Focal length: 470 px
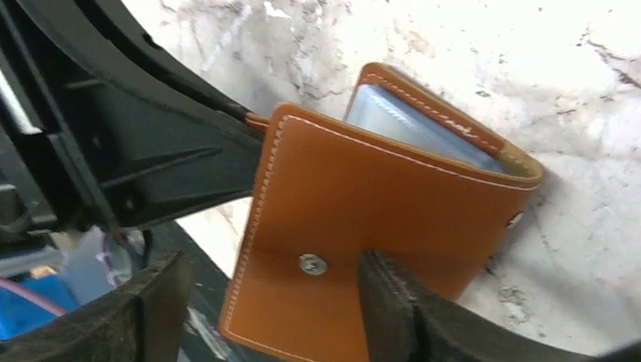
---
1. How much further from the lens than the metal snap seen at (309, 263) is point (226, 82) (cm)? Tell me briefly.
Roughly 11.8 centimeters farther from the camera.
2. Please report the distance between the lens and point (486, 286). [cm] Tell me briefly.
Estimated at 16.5 centimeters.
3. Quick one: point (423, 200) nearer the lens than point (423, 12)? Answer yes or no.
Yes
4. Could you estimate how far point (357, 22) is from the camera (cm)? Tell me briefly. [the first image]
Estimated at 18.4 centimeters.
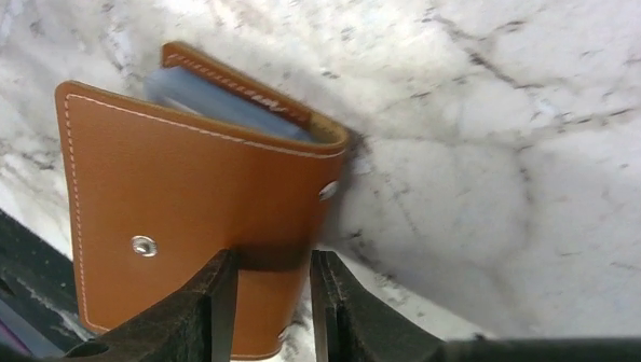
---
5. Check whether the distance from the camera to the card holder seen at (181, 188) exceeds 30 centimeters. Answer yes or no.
No
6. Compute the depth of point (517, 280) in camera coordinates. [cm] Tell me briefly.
About 12.7 centimeters from the camera.
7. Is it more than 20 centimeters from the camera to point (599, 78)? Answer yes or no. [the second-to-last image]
No
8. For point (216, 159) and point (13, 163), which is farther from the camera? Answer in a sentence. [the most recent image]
Point (13, 163) is farther.
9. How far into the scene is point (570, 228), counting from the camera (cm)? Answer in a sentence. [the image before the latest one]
Its depth is about 13.9 centimeters.
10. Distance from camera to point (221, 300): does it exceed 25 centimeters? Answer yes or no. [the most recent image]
No
